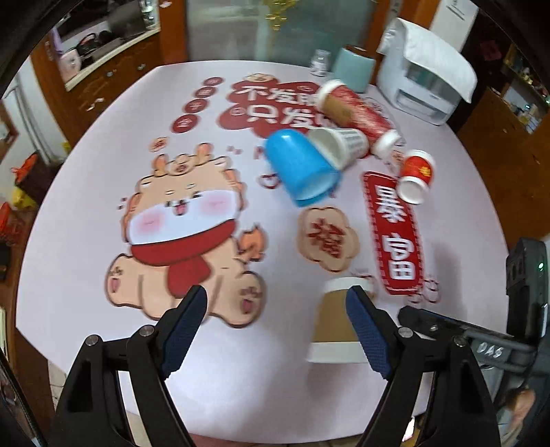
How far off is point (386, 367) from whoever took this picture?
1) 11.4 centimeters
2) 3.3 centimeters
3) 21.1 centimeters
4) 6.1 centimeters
4
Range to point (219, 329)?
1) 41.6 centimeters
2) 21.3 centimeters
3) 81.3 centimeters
2
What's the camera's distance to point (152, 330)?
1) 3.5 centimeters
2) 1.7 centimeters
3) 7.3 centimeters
3
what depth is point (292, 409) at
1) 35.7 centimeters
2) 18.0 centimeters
2
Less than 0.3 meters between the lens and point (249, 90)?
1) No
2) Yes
1
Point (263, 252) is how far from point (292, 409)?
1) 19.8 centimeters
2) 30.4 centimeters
1
